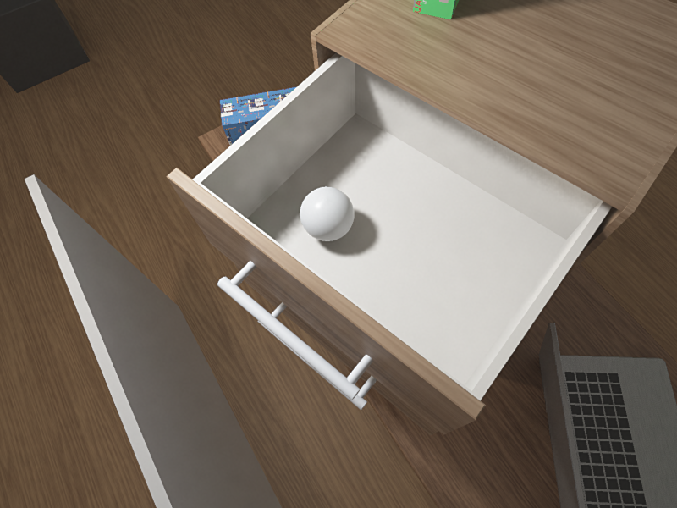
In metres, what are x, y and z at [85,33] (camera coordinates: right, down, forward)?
(-1.336, -1.166, 2.407)

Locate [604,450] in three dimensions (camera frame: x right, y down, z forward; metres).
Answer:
(0.445, 0.329, 0.761)

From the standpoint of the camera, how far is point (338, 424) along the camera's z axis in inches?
59.32

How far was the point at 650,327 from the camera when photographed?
1599 mm

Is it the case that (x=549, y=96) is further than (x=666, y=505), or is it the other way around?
(x=666, y=505)

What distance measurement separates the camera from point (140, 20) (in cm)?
243.1

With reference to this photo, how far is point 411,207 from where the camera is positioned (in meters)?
0.509

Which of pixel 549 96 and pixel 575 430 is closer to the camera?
pixel 549 96

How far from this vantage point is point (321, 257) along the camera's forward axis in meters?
0.488

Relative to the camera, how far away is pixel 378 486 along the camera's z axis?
56.01 inches

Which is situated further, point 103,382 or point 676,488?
point 103,382

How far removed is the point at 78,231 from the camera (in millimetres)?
1026

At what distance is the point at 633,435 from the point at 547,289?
1.981ft

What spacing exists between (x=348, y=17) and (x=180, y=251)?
4.993 ft

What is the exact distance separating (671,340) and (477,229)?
1510 millimetres

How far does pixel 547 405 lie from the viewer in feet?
2.549

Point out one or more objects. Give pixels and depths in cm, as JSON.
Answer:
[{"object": "ball", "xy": [327, 213], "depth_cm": 44.9}, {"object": "laptop", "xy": [610, 428], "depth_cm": 77.6}]

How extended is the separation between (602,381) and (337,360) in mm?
933
